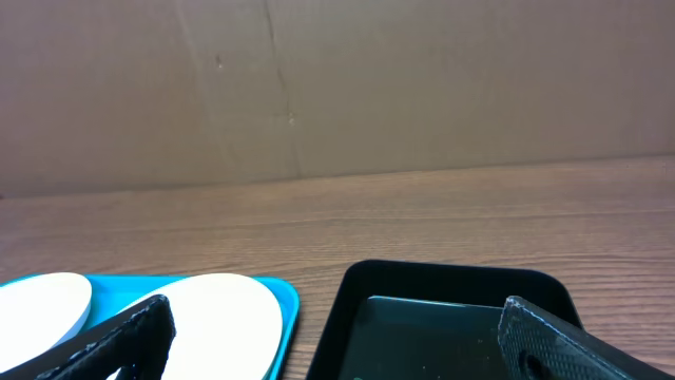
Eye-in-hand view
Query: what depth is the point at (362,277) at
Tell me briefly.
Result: That's 344 mm.
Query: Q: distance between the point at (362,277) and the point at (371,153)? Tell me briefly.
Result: It comes to 312 mm.
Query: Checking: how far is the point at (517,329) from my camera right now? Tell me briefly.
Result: The depth is 86 mm.
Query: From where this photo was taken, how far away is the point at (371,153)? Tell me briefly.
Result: The point at (371,153) sits about 613 mm away.
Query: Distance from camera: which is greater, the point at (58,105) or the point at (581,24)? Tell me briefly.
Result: the point at (58,105)
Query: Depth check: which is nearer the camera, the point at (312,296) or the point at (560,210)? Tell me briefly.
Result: The point at (312,296) is nearer.
